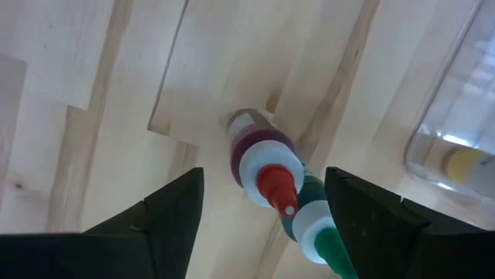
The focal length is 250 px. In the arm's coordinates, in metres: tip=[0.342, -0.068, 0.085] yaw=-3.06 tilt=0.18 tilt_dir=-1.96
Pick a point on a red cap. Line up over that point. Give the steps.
Red cap: at (275, 179)
Where the gripper would land: (270, 182)
Offset right in the picture ≈ -0.001 m
Offset up in the picture ≈ 0.005 m
Picture right, in the arm's axes = (cos(yaw), sin(yaw)) = (cos(-3.06), sin(-3.06)) = (-0.997, -0.082)
Picture up, in the arm's axes = (-sin(yaw), cos(yaw)) = (0.082, -0.997)
Move = offset right × picture right + offset up × picture up = -0.001 × (-0.997, -0.082) + 0.005 × (0.082, -0.997) = (0.001, -0.005) m
Target = tip + move = (0.342, -0.068) + (0.001, -0.005) = (0.343, -0.073) m
Distance to move = √(0.001² + (-0.005)²) = 0.005 m
Already lined up (within 0.02 m)? 0.005 < 0.02, so yes
